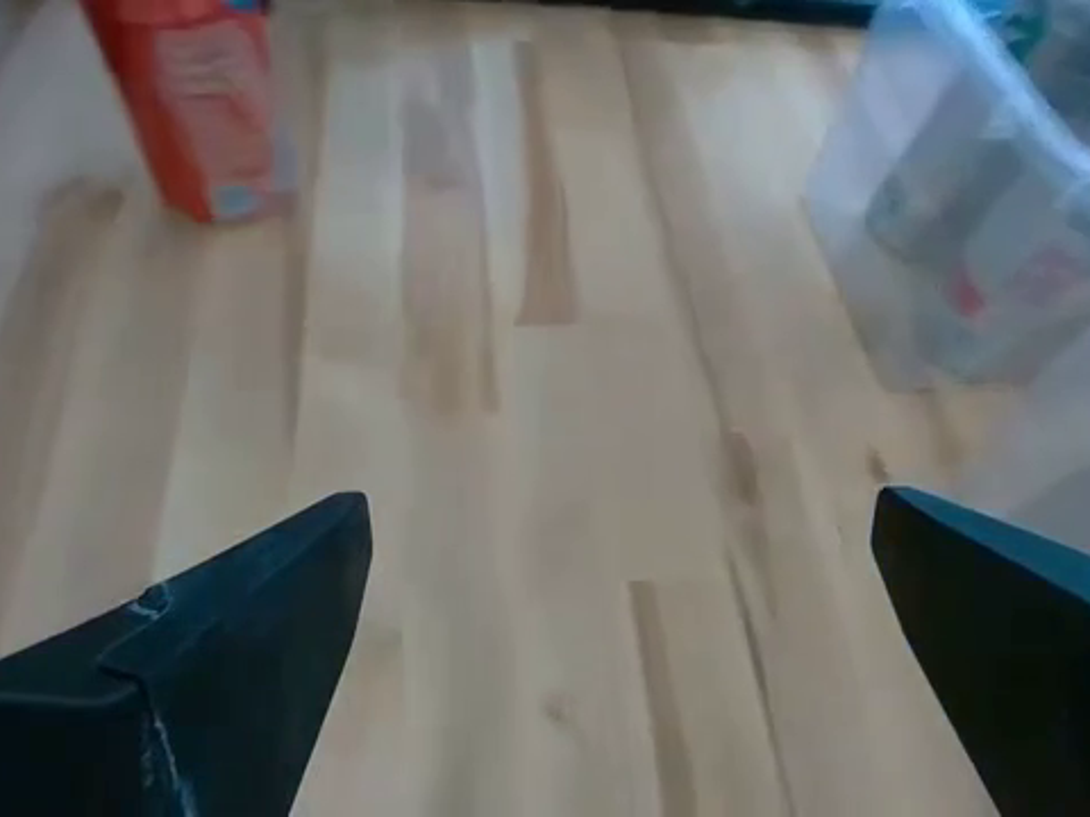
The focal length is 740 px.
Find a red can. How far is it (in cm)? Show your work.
Position in the image: (182, 46)
Edges: (131, 115), (272, 88)
Span in the image = sqrt((272 - 131)^2 + (115 - 88)^2) = 144 px
True span ≈ 5.9 cm
Depth = focal length * true span / span in the image = 740 * 5.9 / 144 = 30.3 cm
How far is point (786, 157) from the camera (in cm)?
45.9
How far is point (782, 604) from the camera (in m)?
0.299
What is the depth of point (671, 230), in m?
0.408
